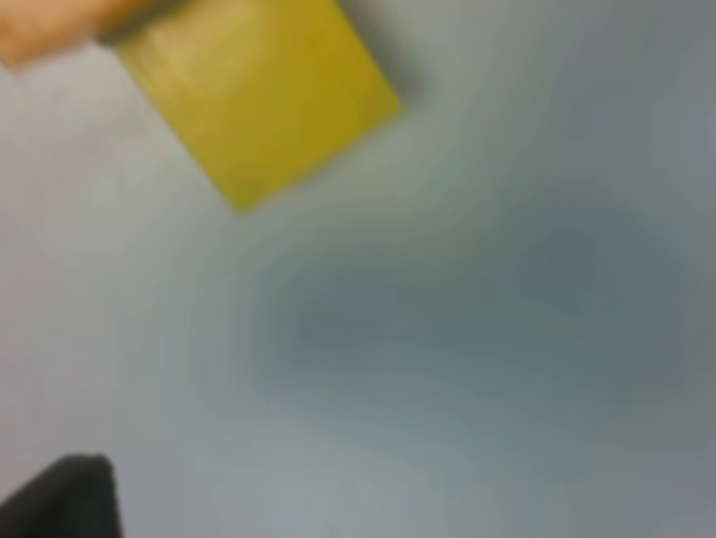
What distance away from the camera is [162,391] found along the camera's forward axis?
0.23 metres

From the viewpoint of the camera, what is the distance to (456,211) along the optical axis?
0.22m

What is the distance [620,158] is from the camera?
221 millimetres

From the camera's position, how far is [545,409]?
237mm

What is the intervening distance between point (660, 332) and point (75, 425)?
150 mm

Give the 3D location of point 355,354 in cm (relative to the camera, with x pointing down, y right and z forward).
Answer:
(2.2, -0.1, 22.8)

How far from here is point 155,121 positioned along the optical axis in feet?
0.69

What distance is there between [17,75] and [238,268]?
6.5cm

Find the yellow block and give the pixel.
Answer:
(256, 70)

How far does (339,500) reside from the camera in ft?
0.78

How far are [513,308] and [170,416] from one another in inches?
3.54

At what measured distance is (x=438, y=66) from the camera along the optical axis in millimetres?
213

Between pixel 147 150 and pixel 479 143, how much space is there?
3.06 inches

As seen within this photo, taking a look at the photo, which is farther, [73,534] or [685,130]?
[685,130]

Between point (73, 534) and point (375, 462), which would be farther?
point (375, 462)

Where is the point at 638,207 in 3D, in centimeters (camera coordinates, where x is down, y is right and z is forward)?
(-1.5, 7.0, 22.5)

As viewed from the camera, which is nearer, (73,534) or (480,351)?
(73,534)

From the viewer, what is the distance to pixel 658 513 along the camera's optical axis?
0.25m
